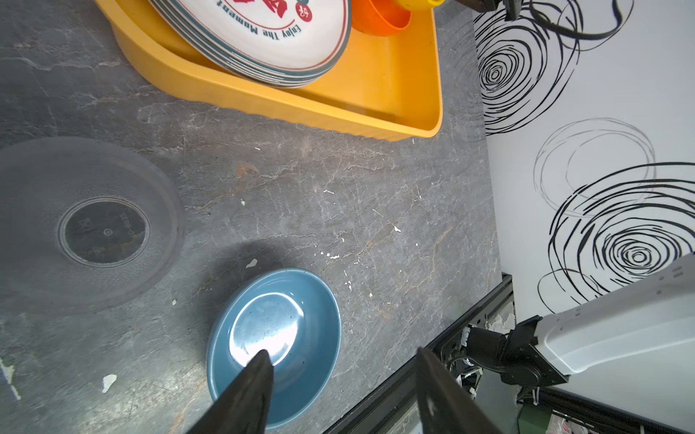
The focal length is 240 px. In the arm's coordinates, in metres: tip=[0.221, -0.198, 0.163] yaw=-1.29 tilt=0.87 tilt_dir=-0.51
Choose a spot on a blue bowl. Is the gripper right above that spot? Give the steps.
Blue bowl: at (281, 317)
Going straight down, the gripper lands at: (225, 297)
Error right in the picture: about 0.050 m
Error up in the picture: about -0.024 m
Picture right, in the arm's axes = (cos(yaw), sin(yaw)) = (cos(-1.29), sin(-1.29)) = (0.277, -0.961)
Picture up, in the arm's axes = (-sin(yaw), cos(yaw)) = (0.961, 0.277)
Move = error right * picture right + error up * picture up = 0.050 * (0.277, -0.961) + (-0.024) * (0.961, 0.277) = (-0.009, -0.055) m
New position = tip + move = (0.221, -0.198) + (-0.009, -0.055) = (0.212, -0.253) m
Distance to move = sqrt((-0.009)^2 + (-0.055)^2) = 0.056 m
Lined up (within 0.02 m)? 0.056 >= 0.02, so no
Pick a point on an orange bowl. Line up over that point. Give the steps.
Orange bowl: at (380, 18)
Going straight down, the gripper lands at: (225, 297)
Error right in the picture: about 0.140 m
Error up in the picture: about 0.290 m
Picture right, in the arm's axes = (cos(yaw), sin(yaw)) = (cos(-1.29), sin(-1.29)) = (0.277, -0.961)
Picture up, in the arm's axes = (-sin(yaw), cos(yaw)) = (0.961, 0.277)
Move = error right * picture right + error up * picture up = 0.140 * (0.277, -0.961) + 0.290 * (0.961, 0.277) = (0.317, -0.054) m
New position = tip + move = (0.221, -0.198) + (0.317, -0.054) = (0.538, -0.252) m
Distance to move = sqrt(0.317^2 + (-0.054)^2) = 0.322 m
Lined up before moving (within 0.02 m)? 0.322 >= 0.02, so no
